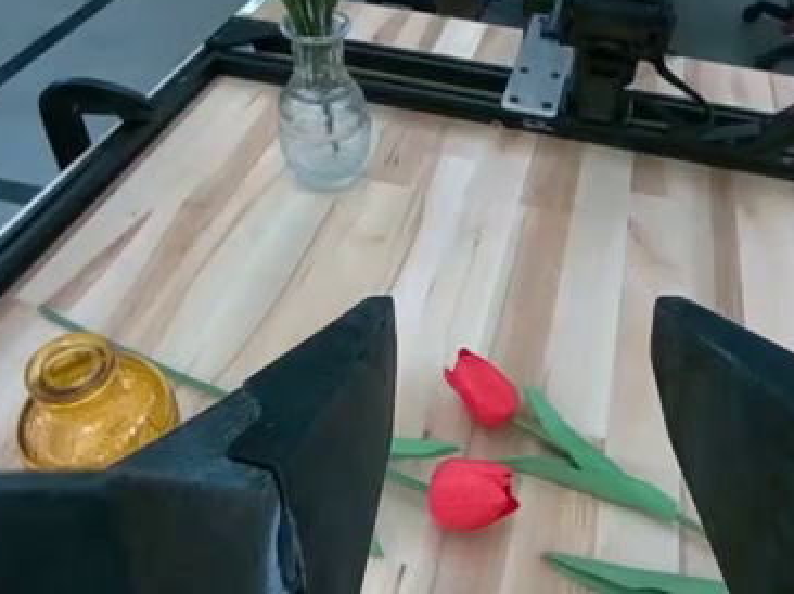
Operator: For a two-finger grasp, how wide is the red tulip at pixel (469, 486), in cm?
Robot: Just about 4.3 centimetres.
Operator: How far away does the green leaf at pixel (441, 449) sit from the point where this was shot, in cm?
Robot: 39.6 centimetres.
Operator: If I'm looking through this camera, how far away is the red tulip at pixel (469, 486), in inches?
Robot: Its depth is about 13.9 inches.
